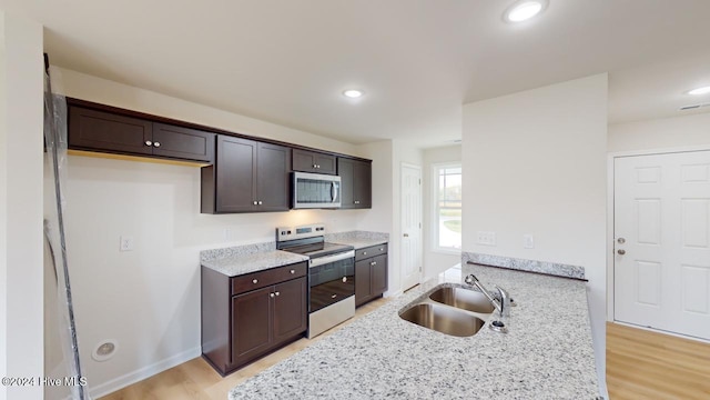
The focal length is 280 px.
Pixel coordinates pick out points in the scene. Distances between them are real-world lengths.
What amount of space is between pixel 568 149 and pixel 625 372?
1955 millimetres

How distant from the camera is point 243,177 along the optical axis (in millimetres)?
2684

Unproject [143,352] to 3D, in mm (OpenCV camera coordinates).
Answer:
(-1754, 1266, 2299)

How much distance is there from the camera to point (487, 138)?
2.47 metres

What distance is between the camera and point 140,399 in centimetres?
206

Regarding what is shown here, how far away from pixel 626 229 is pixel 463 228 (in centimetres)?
225

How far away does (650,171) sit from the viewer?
3.09 metres

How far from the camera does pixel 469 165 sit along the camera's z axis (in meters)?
2.56

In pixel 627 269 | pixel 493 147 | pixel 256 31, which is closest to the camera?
pixel 256 31

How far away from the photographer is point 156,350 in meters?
2.37

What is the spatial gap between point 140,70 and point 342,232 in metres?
2.99

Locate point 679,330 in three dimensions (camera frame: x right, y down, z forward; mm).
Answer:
(3431, 1378, 2928)

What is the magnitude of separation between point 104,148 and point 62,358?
4.61ft

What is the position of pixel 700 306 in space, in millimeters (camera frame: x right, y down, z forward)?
(3537, 1084, 2834)

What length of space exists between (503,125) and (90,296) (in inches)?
139

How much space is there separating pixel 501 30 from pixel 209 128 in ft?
7.53

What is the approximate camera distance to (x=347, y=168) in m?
3.93

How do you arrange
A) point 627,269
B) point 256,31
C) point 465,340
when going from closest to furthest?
1. point 465,340
2. point 256,31
3. point 627,269

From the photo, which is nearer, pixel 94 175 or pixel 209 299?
pixel 94 175

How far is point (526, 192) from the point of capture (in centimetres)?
229

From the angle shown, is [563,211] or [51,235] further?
[563,211]

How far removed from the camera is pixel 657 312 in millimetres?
3039

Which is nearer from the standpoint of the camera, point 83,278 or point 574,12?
point 574,12
